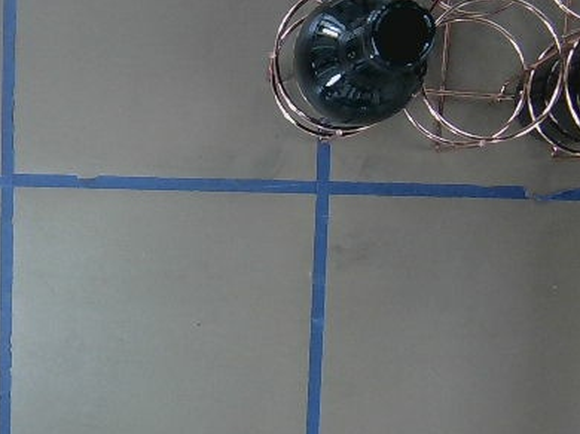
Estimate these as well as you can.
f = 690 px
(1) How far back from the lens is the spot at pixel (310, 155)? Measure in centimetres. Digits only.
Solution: 52.7
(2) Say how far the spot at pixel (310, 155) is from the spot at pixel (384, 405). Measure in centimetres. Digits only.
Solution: 20.2
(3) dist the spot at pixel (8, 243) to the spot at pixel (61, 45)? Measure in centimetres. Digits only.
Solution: 15.8
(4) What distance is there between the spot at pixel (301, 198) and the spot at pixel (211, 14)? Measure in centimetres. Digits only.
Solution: 15.5
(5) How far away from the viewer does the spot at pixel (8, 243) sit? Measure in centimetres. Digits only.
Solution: 52.0
